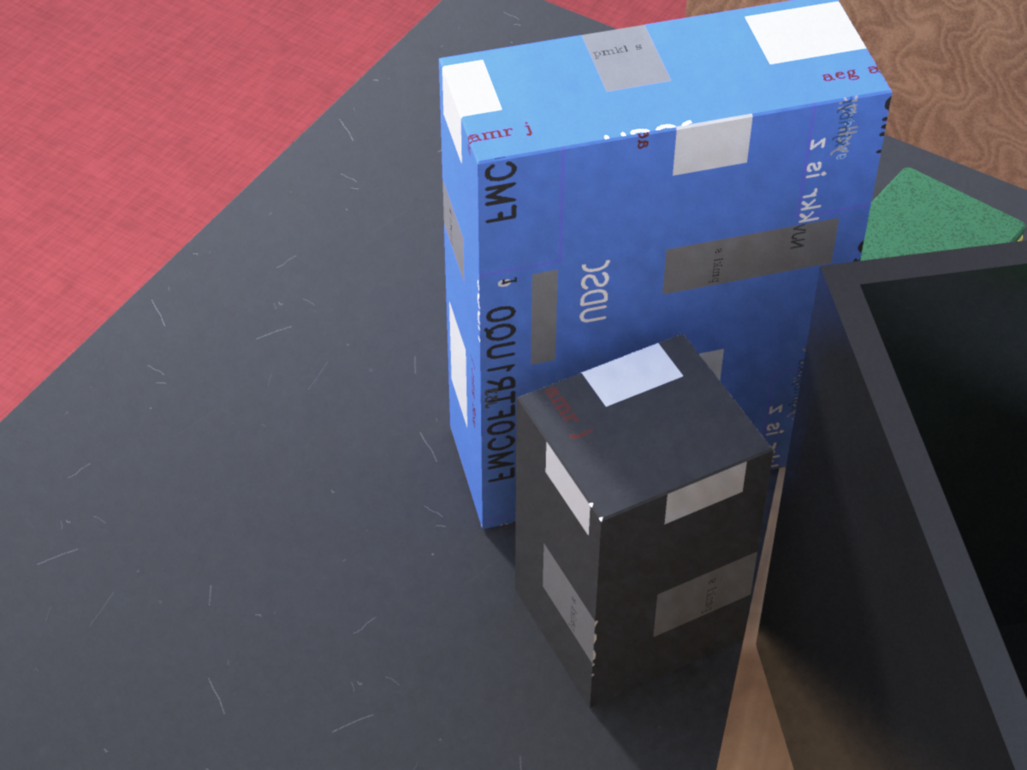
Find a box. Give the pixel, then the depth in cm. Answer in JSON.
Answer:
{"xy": [649, 210], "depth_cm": 73.3}

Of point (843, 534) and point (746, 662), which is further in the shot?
point (746, 662)

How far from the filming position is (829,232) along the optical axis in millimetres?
767

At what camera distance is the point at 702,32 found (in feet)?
2.430

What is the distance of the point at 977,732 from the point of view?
552 millimetres

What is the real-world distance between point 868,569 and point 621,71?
20.8cm

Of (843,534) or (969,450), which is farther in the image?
(969,450)

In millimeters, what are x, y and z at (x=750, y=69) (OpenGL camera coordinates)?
(87, 115, -727)

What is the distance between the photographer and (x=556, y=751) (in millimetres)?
782

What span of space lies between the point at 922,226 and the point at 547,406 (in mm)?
284

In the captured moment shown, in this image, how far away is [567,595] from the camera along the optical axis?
0.769 meters

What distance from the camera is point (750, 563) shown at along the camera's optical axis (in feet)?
2.542

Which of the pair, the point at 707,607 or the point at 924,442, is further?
the point at 707,607

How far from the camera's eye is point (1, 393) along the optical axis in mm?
1733

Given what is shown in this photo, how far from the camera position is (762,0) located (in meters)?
1.409

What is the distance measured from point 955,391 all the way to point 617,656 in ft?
0.571

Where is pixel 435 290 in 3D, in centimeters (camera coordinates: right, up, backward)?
(-3.7, 4.5, -94.7)

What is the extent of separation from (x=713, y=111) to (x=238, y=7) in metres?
1.453
